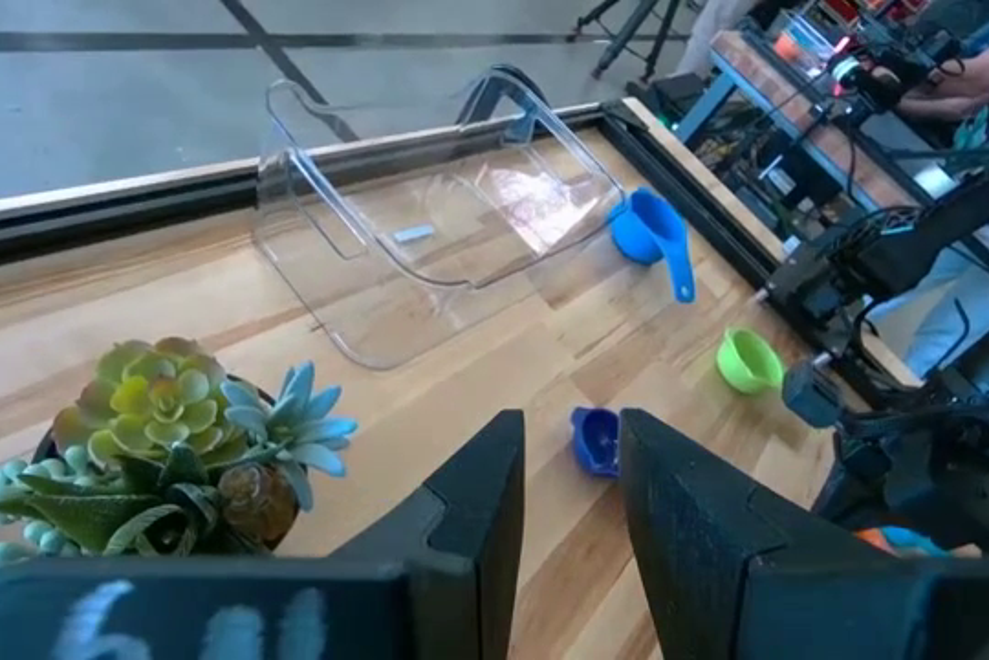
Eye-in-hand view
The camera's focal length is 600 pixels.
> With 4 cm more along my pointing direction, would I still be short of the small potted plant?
yes
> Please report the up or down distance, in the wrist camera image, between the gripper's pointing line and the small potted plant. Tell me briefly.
The small potted plant is 6.5 cm down.
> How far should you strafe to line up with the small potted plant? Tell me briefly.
Just about 14.1 cm to the left.
